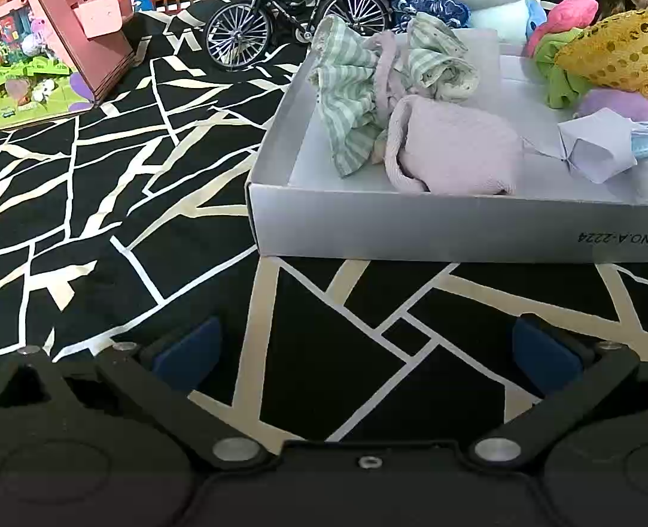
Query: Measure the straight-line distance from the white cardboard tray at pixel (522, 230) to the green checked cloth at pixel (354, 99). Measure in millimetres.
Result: ~92 millimeters
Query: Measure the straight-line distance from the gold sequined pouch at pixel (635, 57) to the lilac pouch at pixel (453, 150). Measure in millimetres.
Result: ~143 millimeters
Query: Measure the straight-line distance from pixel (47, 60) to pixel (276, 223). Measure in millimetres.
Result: ~300 millimeters
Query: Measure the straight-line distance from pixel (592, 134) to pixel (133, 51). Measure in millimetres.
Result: ~425 millimeters
